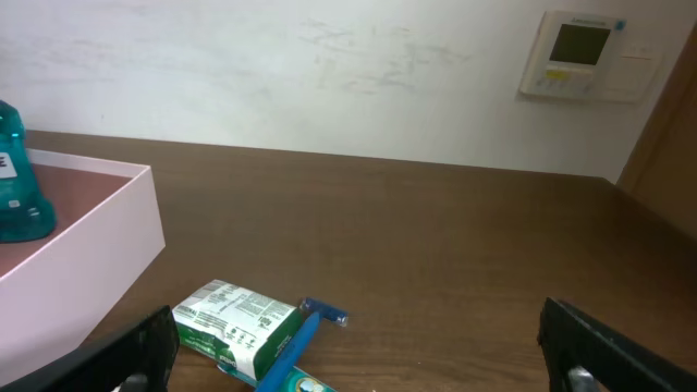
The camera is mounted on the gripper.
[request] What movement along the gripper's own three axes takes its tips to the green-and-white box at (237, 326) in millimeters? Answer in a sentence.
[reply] To touch the green-and-white box, the robot must shift its gripper 76 mm to the left, 116 mm down and 115 mm forward.
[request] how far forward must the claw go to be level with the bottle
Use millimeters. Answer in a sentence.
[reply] The gripper's remaining advance to be level with the bottle is 225 mm.
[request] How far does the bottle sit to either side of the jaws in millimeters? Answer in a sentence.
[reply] For the fingers to line up with the bottle, the hand should shift 308 mm to the left.
